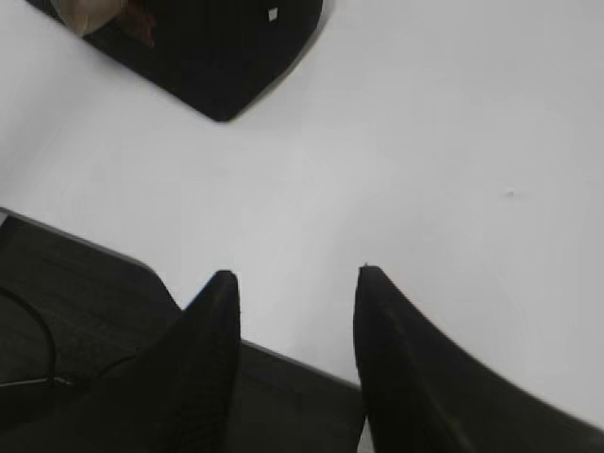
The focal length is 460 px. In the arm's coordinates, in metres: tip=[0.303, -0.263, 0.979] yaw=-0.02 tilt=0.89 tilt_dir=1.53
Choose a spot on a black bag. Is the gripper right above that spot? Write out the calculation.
Black bag: at (227, 56)
Spot straight below the gripper: (286, 388)
Offset right in the image ≈ -0.046 m
Offset up in the image ≈ 0.235 m
Image right, in the arm's axes = (cos(yaw), sin(yaw)) = (cos(-0.02), sin(-0.02)) = (1.000, -0.020)
Image up, in the arm's axes = (-sin(yaw), cos(yaw)) = (0.020, 1.000)
Move = offset right × image right + offset up × image up = -0.046 × (1.000, -0.020) + 0.235 × (0.020, 1.000) = (-0.041, 0.236) m
Goal = tip + move = (0.303, -0.263) + (-0.041, 0.236) = (0.262, -0.027) m
Distance to move = √((-0.041)² + 0.236²) = 0.240 m
Lined up (within 0.02 m)? 0.240 ≥ 0.02, so no
